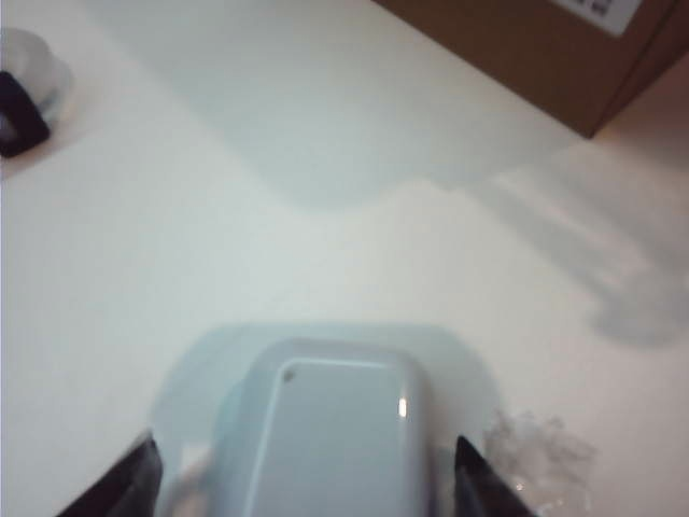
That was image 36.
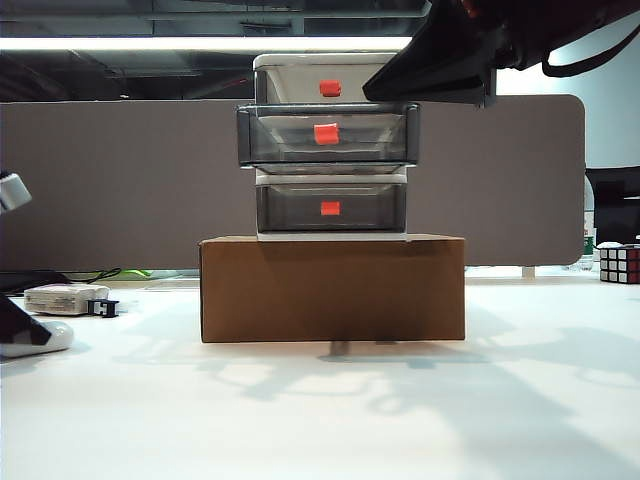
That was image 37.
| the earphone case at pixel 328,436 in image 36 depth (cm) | 9.8 |
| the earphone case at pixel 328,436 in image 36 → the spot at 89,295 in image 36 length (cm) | 7.9 |
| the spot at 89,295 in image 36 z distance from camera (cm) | 13.3 |
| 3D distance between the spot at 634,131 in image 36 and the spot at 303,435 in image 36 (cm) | 15.5 |
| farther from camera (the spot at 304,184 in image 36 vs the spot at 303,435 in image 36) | spot at 304,184 in image 36 |
